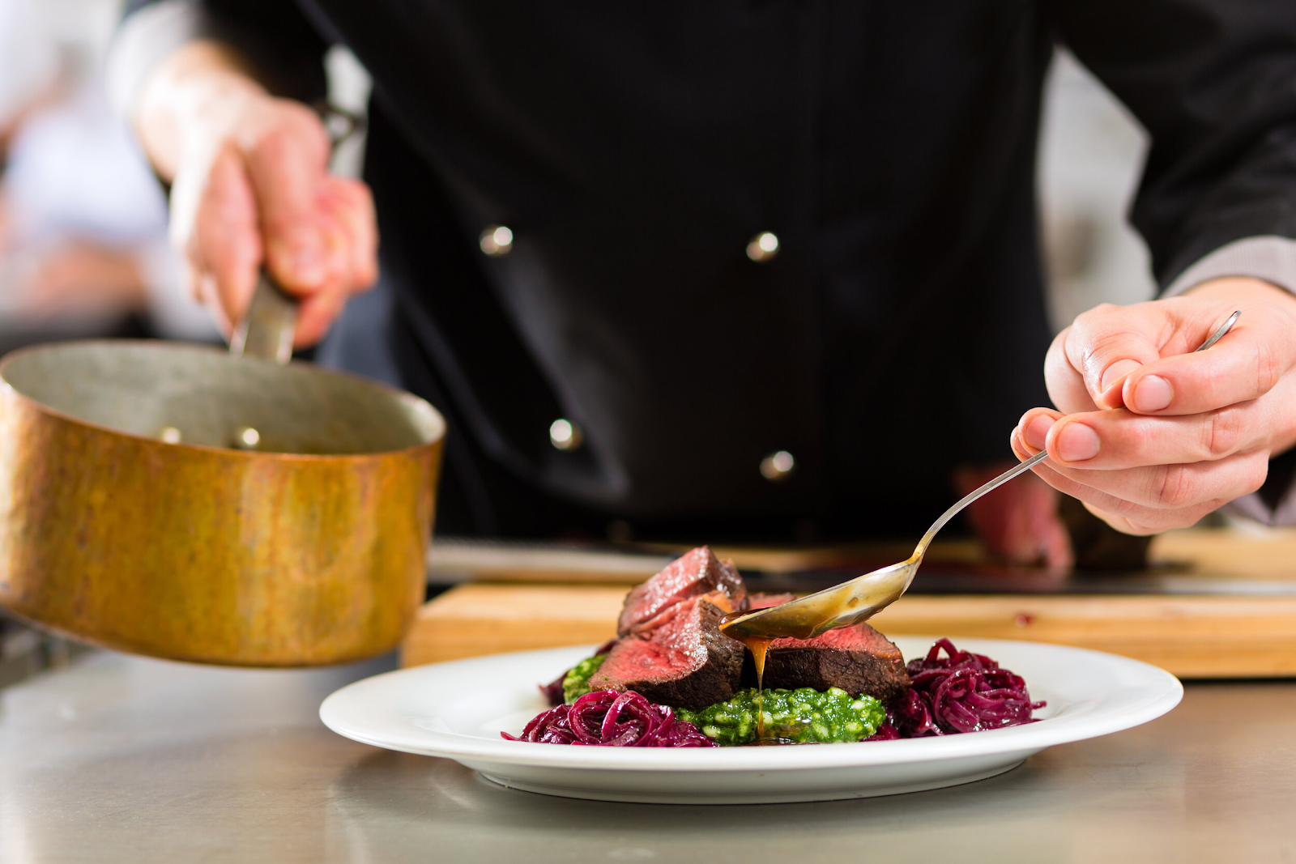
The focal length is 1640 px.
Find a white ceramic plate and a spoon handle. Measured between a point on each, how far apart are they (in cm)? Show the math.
White ceramic plate: pixel (735, 773), depth ≈ 48.0 cm
Spoon handle: pixel (1030, 460), depth ≈ 52.6 cm
Offset across the image ≈ 13.3 cm
Depth offset = 52.6 - 48.0 = 4.6 cm
Total distance = sqrt(offset across the image^2 + depth offset^2) = sqrt(13.3^2 + 4.6^2) = 14.1 cm
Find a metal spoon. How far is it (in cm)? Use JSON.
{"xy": [870, 583], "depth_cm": 54.8}
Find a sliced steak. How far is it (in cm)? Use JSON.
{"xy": [835, 663], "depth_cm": 54.9}
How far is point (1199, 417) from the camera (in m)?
0.531
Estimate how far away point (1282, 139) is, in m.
0.714
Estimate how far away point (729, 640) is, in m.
0.559
